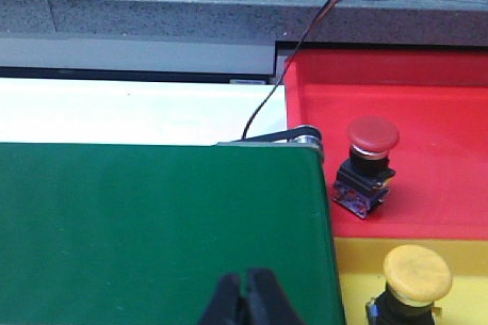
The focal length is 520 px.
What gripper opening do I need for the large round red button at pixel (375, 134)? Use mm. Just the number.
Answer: 36
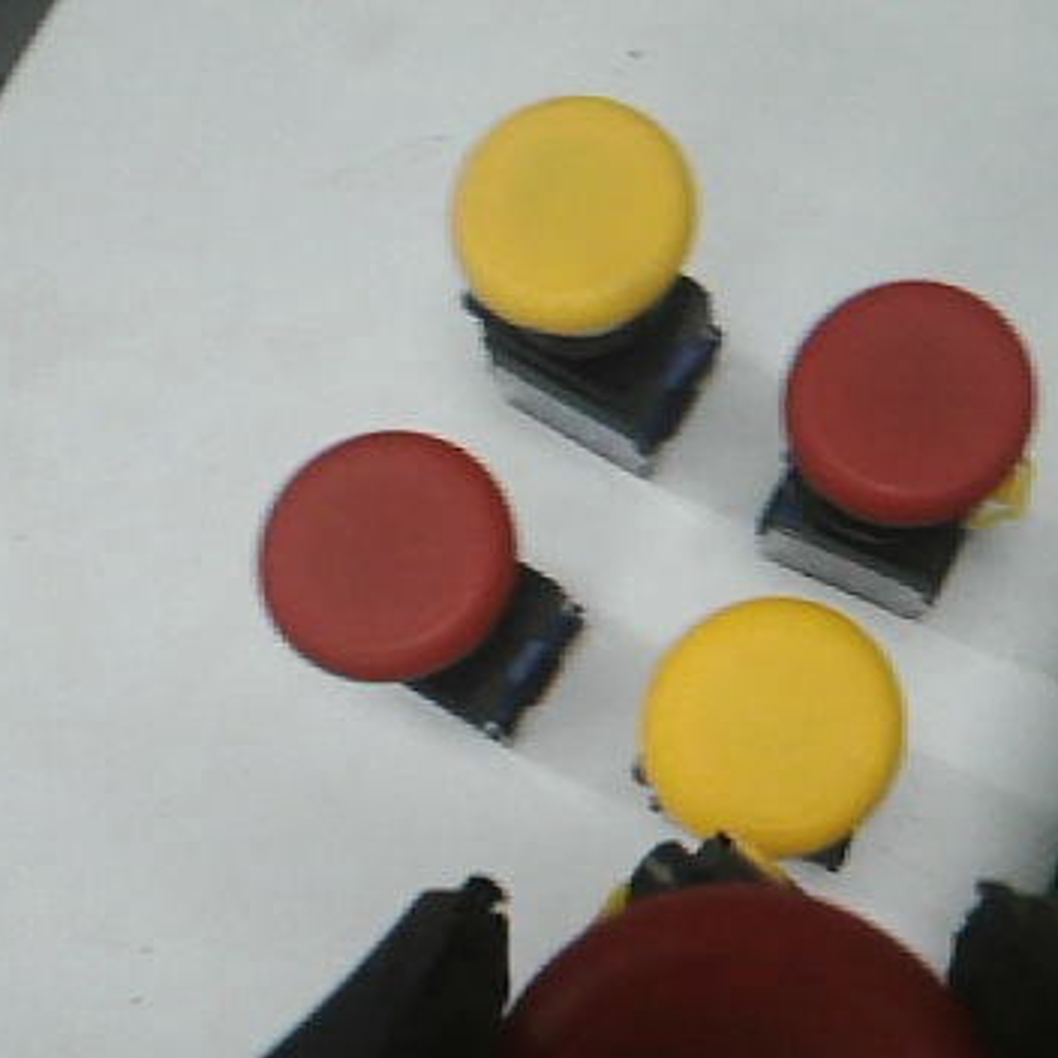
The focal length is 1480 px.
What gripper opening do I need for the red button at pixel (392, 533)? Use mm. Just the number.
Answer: 37
